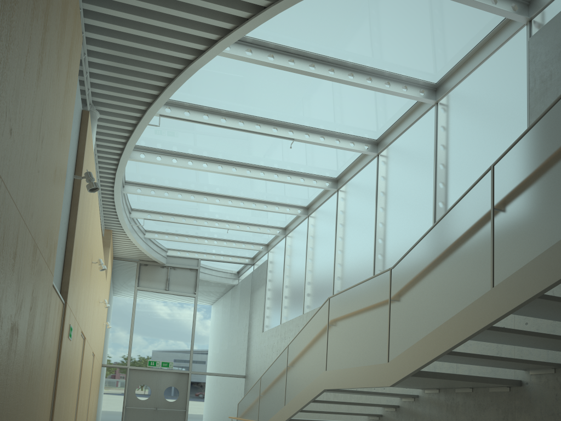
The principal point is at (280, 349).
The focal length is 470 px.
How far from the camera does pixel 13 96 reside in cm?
209

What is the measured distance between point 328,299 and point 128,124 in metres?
4.27

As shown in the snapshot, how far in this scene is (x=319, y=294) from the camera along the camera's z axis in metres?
10.7

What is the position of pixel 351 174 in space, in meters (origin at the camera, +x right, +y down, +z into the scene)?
(1.48, -3.64, 9.66)

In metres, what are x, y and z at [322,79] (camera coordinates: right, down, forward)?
(0.59, -3.80, 6.54)

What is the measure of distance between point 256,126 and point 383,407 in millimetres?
5290

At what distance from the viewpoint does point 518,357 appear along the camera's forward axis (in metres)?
5.14

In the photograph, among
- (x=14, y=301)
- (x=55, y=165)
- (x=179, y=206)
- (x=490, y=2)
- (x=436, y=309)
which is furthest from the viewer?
(x=179, y=206)

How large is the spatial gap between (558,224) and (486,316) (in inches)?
30.9

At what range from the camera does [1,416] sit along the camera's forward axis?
2462mm

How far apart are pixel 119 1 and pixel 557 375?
237 inches

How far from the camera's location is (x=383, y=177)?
844 centimetres

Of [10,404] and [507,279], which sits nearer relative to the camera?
[10,404]

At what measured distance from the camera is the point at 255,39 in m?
6.08

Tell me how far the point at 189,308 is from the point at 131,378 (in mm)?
3000

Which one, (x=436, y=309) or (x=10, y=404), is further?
(x=436, y=309)

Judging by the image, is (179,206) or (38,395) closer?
(38,395)

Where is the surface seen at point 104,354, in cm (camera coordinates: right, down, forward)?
(-558, 14, 1480)

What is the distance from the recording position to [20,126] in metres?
2.25

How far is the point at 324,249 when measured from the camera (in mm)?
10747

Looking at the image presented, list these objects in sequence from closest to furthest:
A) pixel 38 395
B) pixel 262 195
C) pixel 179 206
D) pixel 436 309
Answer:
pixel 38 395 → pixel 436 309 → pixel 262 195 → pixel 179 206

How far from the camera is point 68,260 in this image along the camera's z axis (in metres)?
4.70

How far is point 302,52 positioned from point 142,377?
36.7 feet
